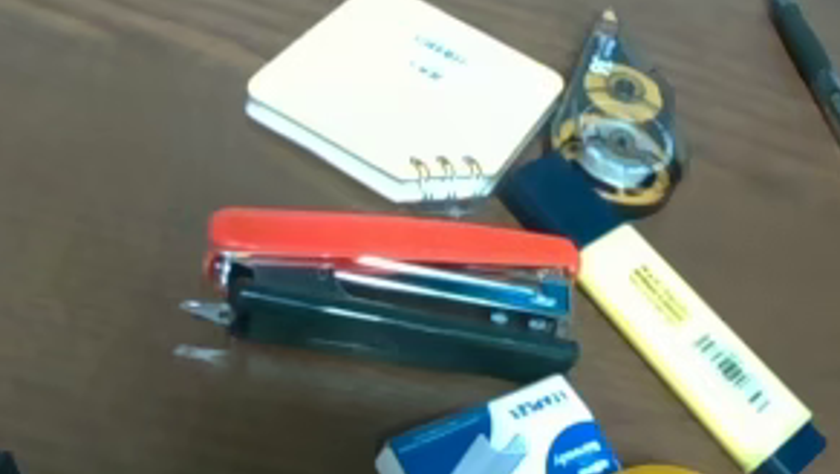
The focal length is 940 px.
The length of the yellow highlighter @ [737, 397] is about 11 centimeters.
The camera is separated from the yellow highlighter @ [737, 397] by 25 centimeters.
